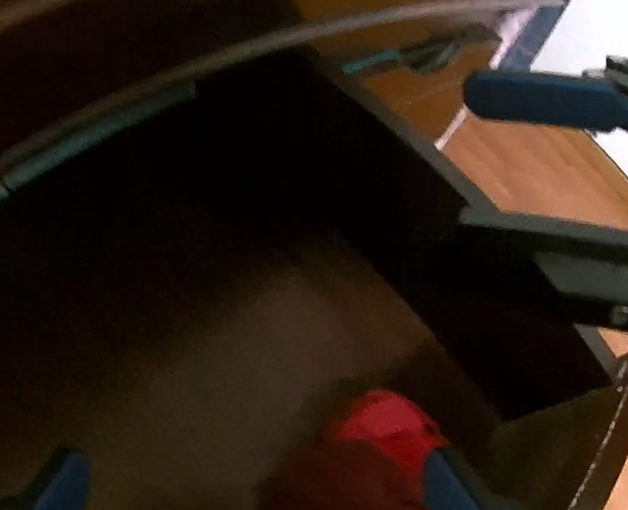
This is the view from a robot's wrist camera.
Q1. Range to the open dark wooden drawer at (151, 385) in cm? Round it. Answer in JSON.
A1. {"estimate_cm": 18}

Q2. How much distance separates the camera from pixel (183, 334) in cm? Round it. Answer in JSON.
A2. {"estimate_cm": 19}

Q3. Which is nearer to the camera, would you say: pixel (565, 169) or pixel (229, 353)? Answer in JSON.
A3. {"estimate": "pixel (229, 353)"}

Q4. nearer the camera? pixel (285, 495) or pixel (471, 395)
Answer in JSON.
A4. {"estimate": "pixel (285, 495)"}

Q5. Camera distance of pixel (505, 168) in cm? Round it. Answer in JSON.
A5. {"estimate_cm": 135}

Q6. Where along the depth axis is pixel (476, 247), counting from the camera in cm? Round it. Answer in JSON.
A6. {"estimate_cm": 8}

